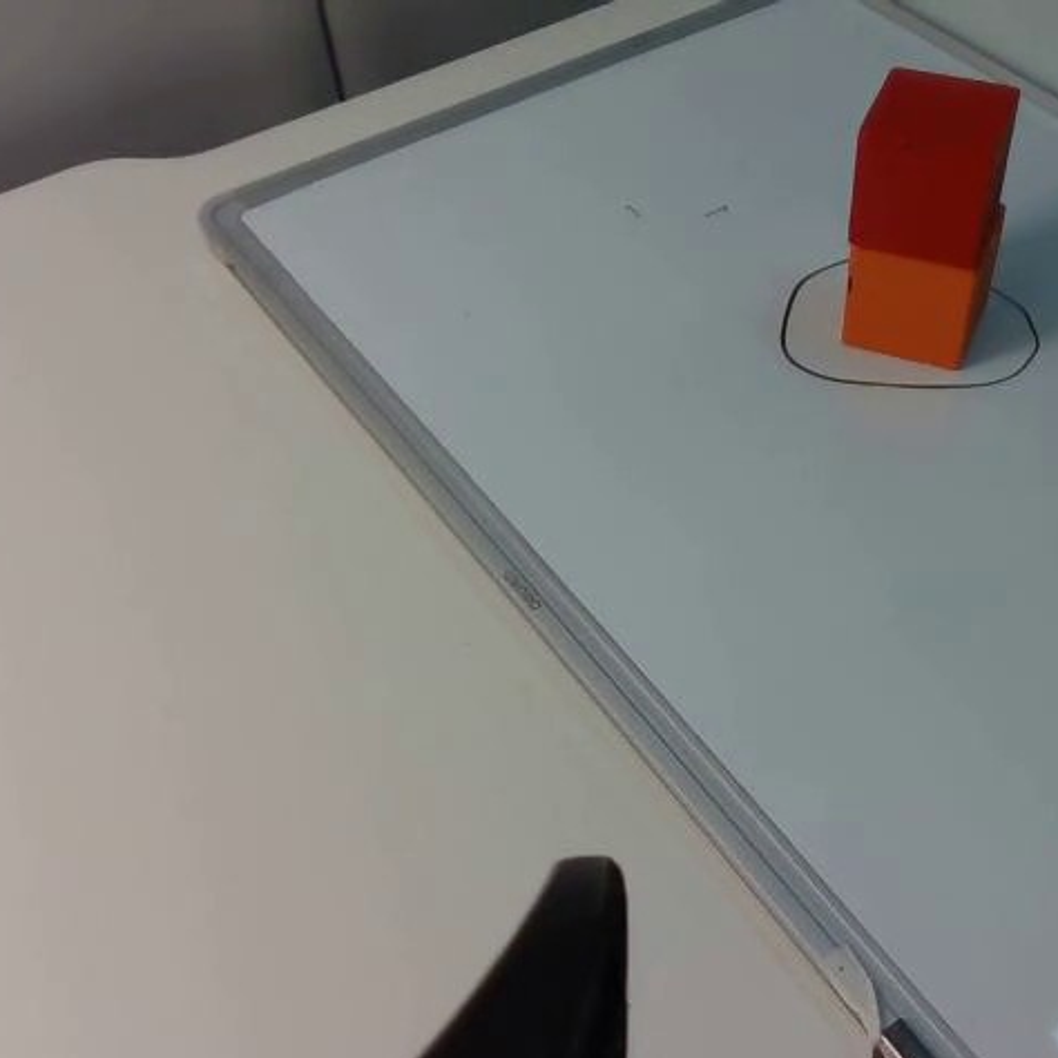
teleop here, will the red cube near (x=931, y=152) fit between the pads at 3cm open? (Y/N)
N

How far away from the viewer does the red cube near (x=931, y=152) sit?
49.8cm

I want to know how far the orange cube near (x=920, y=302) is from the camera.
54.5cm

